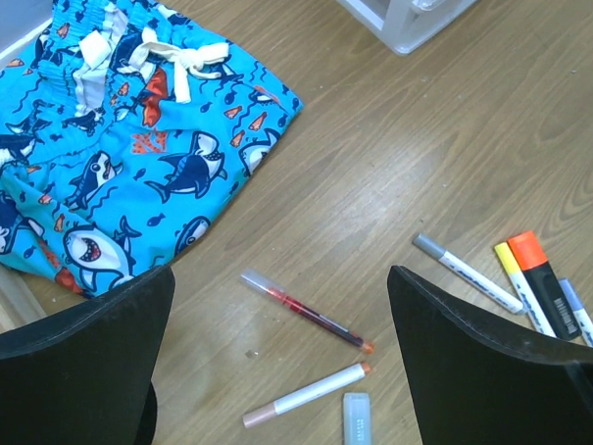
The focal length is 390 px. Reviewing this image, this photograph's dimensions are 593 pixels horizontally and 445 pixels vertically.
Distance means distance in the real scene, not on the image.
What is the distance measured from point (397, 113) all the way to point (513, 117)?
126mm

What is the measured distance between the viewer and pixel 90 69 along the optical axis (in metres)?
0.388

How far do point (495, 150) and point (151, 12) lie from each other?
0.383m

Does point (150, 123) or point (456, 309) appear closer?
point (456, 309)

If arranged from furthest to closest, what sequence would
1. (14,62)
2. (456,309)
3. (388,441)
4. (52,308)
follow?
1. (14,62)
2. (52,308)
3. (388,441)
4. (456,309)

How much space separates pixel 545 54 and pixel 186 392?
52.3 centimetres

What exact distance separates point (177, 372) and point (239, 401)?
0.208ft

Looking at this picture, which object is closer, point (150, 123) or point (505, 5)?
point (150, 123)

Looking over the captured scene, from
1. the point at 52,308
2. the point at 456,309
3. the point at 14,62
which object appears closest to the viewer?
the point at 456,309

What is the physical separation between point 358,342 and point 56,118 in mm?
384

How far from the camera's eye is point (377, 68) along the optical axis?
0.427m

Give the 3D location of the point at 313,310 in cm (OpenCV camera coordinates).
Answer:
(1.6, 8.4, 36.8)

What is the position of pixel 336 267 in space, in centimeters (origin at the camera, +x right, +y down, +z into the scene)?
(3.9, 4.4, 37.7)

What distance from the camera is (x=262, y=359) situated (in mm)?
358

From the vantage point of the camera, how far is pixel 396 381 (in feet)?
1.160

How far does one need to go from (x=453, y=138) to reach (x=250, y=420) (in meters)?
0.345

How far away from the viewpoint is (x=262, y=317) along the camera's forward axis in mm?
366

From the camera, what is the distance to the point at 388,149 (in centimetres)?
40.5

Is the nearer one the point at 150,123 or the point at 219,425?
the point at 219,425

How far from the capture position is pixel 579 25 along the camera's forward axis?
1.443 feet

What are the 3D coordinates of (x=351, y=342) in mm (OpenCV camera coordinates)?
(51, 112, 358)

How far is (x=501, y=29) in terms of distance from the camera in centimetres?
43.9

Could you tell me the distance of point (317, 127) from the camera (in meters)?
0.411
